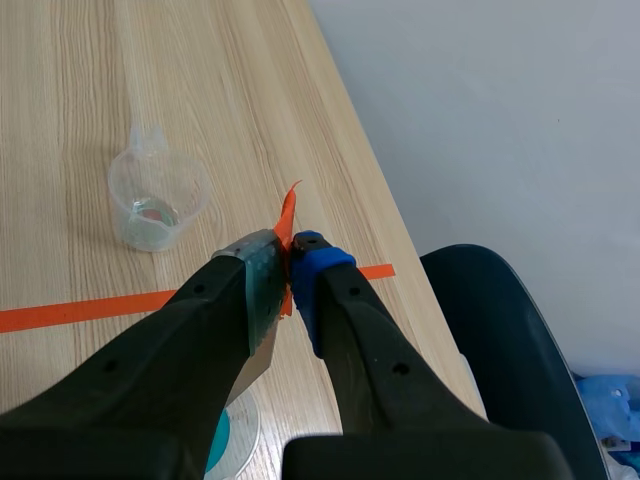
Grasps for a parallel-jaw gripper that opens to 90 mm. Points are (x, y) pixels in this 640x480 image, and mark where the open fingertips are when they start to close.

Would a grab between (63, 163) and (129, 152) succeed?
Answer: No

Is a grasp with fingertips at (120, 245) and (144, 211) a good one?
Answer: Yes

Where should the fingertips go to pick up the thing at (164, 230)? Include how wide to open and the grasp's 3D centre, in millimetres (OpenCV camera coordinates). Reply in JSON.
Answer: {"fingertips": [[169, 214], [183, 258]], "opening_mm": 50, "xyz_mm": [-149, -1, 389]}

